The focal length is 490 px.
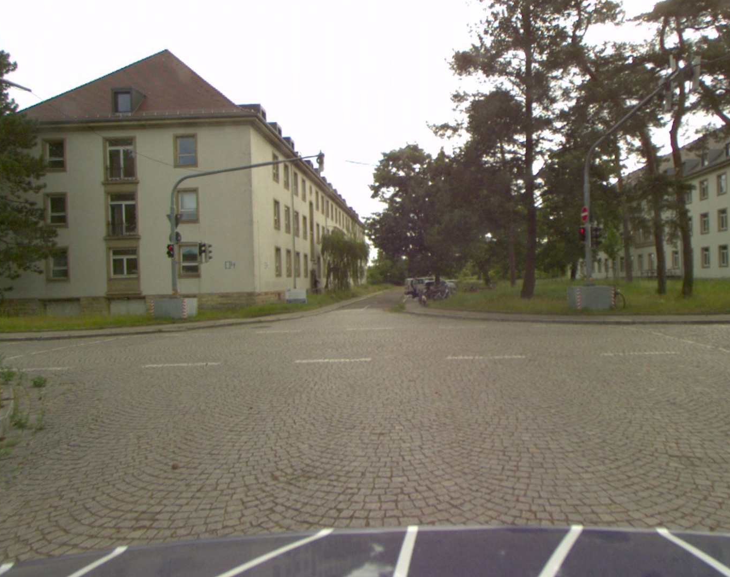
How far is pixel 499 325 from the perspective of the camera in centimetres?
1609

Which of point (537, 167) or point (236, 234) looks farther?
point (236, 234)

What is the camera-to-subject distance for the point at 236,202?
1240 inches

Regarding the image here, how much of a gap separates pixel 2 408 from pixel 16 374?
157 inches

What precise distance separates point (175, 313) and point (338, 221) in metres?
41.7

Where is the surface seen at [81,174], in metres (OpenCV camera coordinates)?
(-17.66, -7.22, 32.60)

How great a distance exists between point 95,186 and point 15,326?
50.9ft

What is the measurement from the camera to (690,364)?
824 cm

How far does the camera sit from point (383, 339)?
44.5ft

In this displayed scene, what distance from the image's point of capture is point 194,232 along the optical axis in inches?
1253

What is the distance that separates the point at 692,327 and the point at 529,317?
5700mm

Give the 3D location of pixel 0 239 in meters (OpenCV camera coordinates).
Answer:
(-18.58, -2.54, 27.07)

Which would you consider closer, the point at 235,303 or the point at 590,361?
the point at 590,361

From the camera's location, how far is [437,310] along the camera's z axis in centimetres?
2389

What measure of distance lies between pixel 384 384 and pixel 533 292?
20713mm

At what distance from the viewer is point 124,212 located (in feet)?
107

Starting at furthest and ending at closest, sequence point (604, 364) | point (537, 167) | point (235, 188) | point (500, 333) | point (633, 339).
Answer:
point (235, 188), point (537, 167), point (500, 333), point (633, 339), point (604, 364)

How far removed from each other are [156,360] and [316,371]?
425cm

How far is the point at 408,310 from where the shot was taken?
24708 mm

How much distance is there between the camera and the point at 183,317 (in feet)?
71.5

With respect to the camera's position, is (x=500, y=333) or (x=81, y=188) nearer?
(x=500, y=333)

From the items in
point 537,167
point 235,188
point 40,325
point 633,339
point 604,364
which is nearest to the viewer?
point 604,364

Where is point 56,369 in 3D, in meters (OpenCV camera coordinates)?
(-6.42, 1.69, 10.98)
